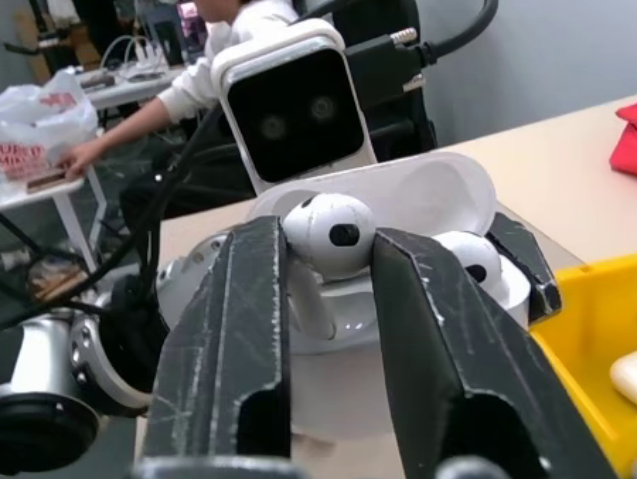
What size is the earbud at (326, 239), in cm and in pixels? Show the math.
Physical size ≈ 1.5 cm
Edges: (299, 256), (371, 213)
Size in pixels = √((371 − 299)² + (256 − 213)²) = 84 px
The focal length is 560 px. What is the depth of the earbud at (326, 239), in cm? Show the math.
Depth = focal length × physical size / size in pixels = 560 × 1.5 / 84 = 10.0 cm
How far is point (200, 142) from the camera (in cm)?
23.0
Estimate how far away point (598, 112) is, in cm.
76.7
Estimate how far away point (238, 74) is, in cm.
17.7
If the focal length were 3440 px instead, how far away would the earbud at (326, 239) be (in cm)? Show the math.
Depth = focal length × physical size / size in pixels = 3440 × 1.5 / 84 = 61.4 cm
